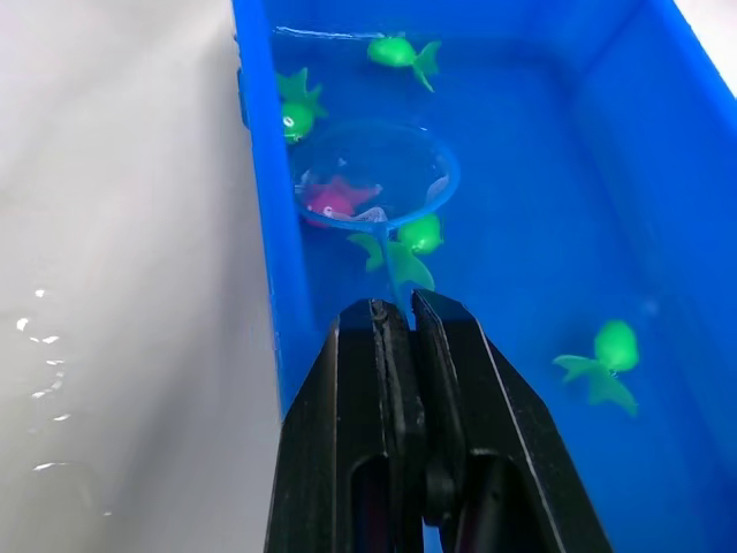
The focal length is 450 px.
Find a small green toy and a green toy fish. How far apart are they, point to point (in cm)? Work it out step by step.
Small green toy: at (615, 342), depth ≈ 17.7 cm
Green toy fish: at (420, 235), depth ≈ 17.3 cm
Gap across the image ≈ 8.9 cm
Depth gap = 17.7 − 17.3 = 0.4 cm
Total distance = √(gap across the image² + depth gap²) = √(8.9² + 0.4²) = 8.9 cm
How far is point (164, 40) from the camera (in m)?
0.235
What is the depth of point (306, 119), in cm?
19.7
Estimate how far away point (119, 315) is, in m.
0.178
